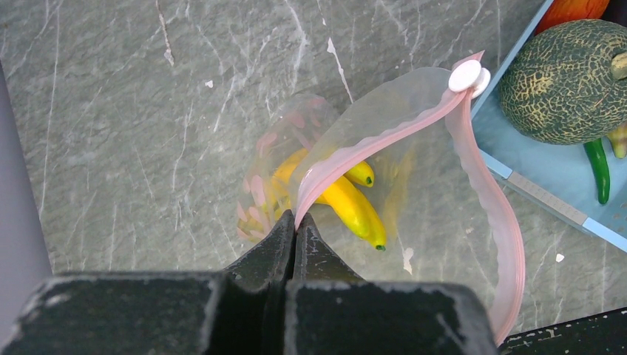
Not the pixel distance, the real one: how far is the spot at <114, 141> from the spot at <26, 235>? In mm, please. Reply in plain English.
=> The real-world distance between the spot at <114, 141> and the spot at <26, 235> is approximately 197 millimetres.
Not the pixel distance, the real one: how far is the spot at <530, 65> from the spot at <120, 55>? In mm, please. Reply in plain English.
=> The real-world distance between the spot at <530, 65> and the spot at <120, 55> is approximately 533 millimetres.
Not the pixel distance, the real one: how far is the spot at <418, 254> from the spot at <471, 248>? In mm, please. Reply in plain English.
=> The real-world distance between the spot at <418, 254> and the spot at <471, 248> is approximately 64 millimetres.
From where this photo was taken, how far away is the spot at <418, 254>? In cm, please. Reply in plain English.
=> In camera coordinates, the spot at <418, 254> has a depth of 40.1 centimetres.
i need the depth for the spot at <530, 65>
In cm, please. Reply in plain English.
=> Measured from the camera, the spot at <530, 65> is 30.3 centimetres away.
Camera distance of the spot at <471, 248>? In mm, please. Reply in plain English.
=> From the lens, the spot at <471, 248> is about 393 millimetres away.
